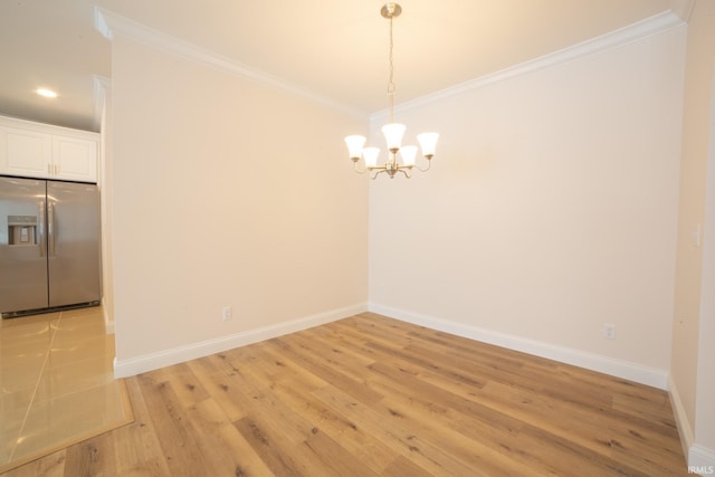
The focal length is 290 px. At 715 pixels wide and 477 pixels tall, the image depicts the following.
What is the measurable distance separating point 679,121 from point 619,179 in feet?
1.63

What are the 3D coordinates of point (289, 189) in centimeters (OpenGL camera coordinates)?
(-77, 56, -336)

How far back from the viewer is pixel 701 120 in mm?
1633

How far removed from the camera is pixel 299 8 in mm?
2111

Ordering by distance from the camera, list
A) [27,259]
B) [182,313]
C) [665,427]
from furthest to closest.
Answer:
[27,259] → [182,313] → [665,427]

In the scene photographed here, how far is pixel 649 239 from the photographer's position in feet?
7.38

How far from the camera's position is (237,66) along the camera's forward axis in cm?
287

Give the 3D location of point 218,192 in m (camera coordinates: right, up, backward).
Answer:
(-1.34, 0.44, -2.82)

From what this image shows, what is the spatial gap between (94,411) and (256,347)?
126cm

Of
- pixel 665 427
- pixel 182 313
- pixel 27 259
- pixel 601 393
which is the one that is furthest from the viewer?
pixel 27 259

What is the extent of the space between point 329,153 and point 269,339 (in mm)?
2317

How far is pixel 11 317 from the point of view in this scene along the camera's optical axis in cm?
387

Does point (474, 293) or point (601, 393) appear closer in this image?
point (601, 393)

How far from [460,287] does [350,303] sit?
1.52 m

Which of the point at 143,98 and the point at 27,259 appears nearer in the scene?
the point at 143,98

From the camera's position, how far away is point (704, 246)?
144cm

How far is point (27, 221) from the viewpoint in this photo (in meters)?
3.89

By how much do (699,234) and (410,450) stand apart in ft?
6.33

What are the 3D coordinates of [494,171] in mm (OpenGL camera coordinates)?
(1414, 692, -3029)

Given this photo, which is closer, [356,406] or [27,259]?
[356,406]

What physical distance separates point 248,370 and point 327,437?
1099 millimetres

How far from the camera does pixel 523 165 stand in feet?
9.30

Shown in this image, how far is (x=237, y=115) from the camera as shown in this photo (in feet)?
9.56
